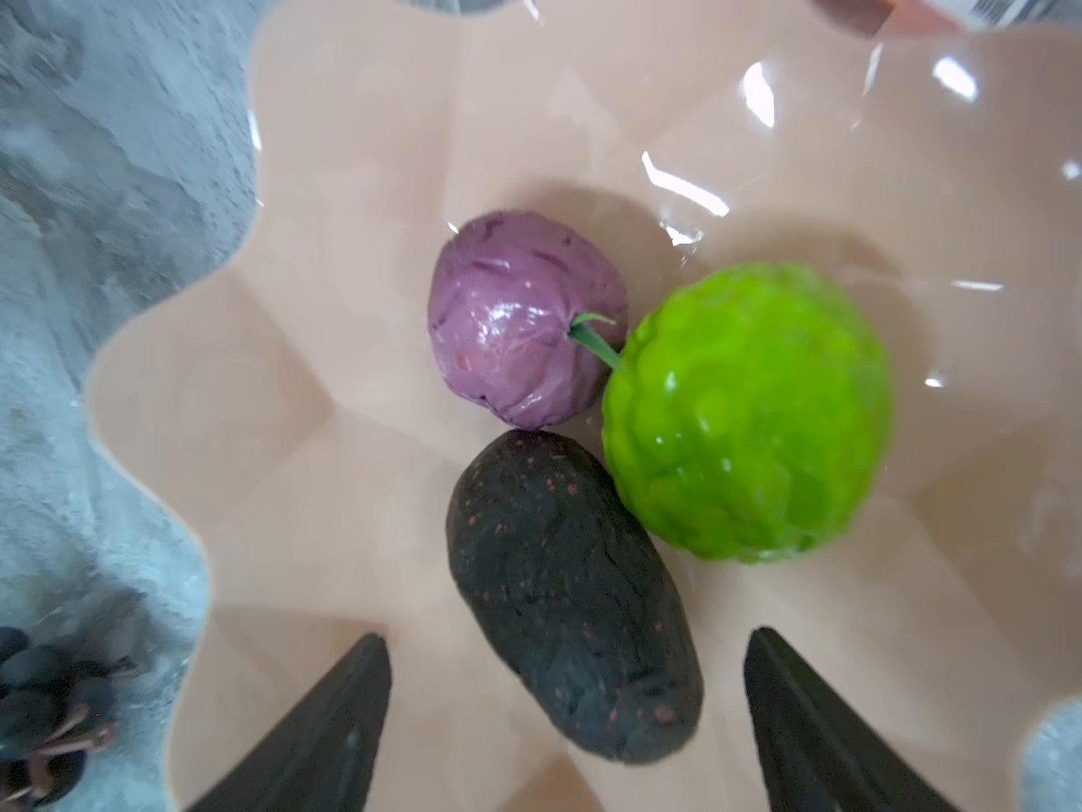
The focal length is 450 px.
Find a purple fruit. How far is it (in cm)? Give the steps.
Position in the image: (523, 275)
Edge pixels: (483, 404), (565, 226)
Size in the image = √((565 - 483)² + (404 - 226)²) = 196 px
Actual size ≈ 4.9 cm
Distance = focal length × actual size / size in the image = 450 × 4.9 / 196 = 11.2 cm
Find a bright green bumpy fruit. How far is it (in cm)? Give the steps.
Position in the image: (749, 398)
Edge pixels: (688, 549), (812, 271)
Size in the image = √((812 - 688)² + (549 - 271)²) = 304 px
Actual size ≈ 6.4 cm
Distance = focal length × actual size / size in the image = 450 × 6.4 / 304 = 9.5 cm
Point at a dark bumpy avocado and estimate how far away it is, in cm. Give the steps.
Position in the image: (564, 582)
Edge pixels: (497, 652), (655, 550)
Size in the image = √((655 - 497)² + (652 - 550)²) = 188 px
Actual size ≈ 4.7 cm
Distance = focal length × actual size / size in the image = 450 × 4.7 / 188 = 11.2 cm
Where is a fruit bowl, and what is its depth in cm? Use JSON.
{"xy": [717, 133], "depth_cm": 12.7}
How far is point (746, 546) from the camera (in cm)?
9.8
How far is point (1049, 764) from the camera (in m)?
0.150
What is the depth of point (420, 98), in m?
0.123
